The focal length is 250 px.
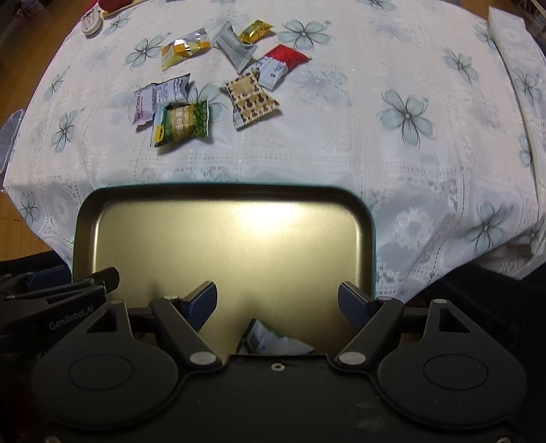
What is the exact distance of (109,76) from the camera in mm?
310

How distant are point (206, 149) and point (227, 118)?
0.046 meters

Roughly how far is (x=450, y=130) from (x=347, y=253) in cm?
21.7

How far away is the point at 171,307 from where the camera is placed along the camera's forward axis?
0.085 meters

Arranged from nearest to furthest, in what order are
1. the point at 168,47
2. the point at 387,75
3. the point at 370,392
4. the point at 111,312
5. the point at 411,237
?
the point at 370,392, the point at 111,312, the point at 411,237, the point at 387,75, the point at 168,47

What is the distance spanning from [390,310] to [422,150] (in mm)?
253

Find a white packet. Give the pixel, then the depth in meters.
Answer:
(269,340), 0.237 meters

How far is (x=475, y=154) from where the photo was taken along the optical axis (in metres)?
0.254

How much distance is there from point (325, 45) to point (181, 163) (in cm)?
25.3

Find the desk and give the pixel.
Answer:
(341,153)

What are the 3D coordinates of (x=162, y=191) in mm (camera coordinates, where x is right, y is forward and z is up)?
(-131, 264, 38)

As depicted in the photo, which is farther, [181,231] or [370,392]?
[181,231]

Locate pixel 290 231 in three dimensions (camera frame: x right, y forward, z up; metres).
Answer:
(0.012, 0.253, -0.006)

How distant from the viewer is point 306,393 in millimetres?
46

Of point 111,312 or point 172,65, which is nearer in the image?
point 111,312

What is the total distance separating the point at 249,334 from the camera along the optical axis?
0.227 meters

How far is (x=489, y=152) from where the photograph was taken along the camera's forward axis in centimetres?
25.3

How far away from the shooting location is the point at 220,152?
0.276m

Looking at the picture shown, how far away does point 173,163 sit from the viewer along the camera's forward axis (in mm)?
278
